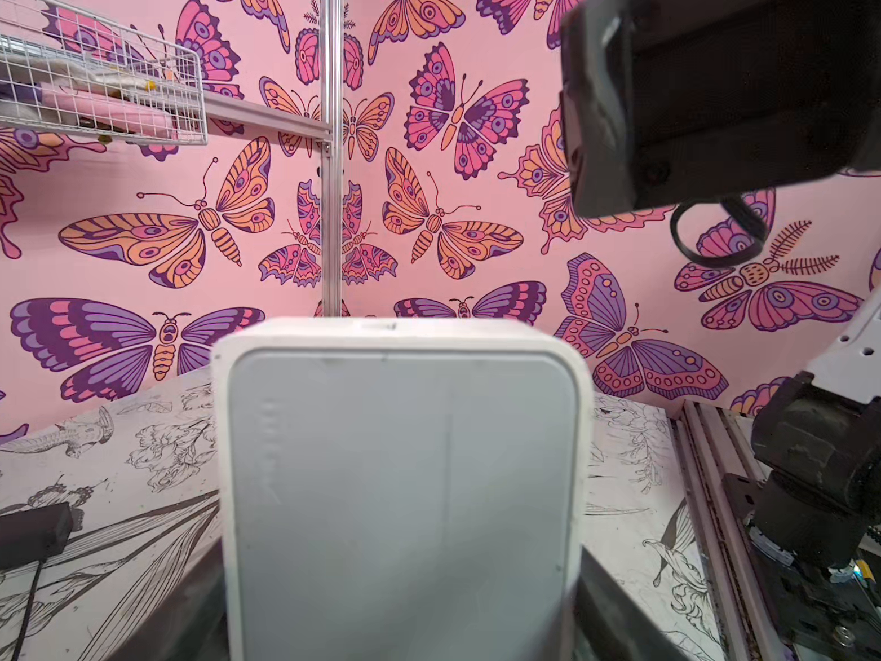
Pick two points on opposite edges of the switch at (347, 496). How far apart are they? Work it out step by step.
Real size ≈ 7.0 cm
Endpoints: (220, 496), (584, 496)
Size in pixels = 584 − 220 = 364 px
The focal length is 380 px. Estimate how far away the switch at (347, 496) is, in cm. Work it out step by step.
Depth = focal length × real size ÷ size in pixels = 380 × 7.0 ÷ 364 = 7.3 cm
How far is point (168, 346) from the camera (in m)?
0.617
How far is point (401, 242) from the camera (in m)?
0.828
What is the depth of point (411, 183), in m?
0.784
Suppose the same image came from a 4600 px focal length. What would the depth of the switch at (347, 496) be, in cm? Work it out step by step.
Depth = focal length × real size ÷ size in pixels = 4600 × 7.0 ÷ 364 = 88.5 cm
